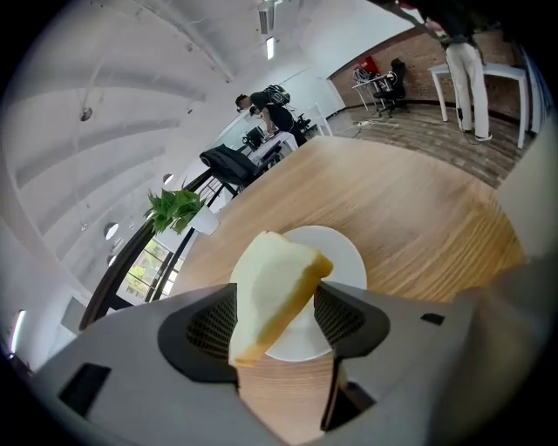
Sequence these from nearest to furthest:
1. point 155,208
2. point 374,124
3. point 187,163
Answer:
point 155,208, point 374,124, point 187,163

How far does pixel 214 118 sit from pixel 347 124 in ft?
15.887

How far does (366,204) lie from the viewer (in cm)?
16.2

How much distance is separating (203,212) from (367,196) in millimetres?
501

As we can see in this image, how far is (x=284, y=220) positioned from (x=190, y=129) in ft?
21.309

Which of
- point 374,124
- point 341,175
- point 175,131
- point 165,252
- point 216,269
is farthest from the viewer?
point 165,252

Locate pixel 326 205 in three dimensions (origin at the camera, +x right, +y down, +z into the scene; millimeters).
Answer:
(81, -27, 213)

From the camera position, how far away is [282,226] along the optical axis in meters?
0.252

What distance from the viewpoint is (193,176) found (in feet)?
18.199

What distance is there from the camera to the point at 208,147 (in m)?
5.012

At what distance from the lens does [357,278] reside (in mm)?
108

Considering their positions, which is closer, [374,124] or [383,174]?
[383,174]

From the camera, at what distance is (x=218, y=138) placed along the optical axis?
4.922m

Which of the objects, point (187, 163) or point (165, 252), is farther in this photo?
point (165, 252)

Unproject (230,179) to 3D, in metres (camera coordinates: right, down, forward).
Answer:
(-0.452, -0.391, 1.183)

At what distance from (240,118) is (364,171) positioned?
6385 mm

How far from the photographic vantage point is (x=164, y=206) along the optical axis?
373 mm

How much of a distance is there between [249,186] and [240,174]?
68.6cm

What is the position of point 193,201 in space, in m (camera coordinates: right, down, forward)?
(-0.320, -0.073, 0.444)

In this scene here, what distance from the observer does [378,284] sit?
0.321 feet

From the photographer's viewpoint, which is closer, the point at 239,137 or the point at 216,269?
the point at 216,269

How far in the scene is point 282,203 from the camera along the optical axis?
0.307 metres

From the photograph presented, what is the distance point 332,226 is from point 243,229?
23.7 centimetres
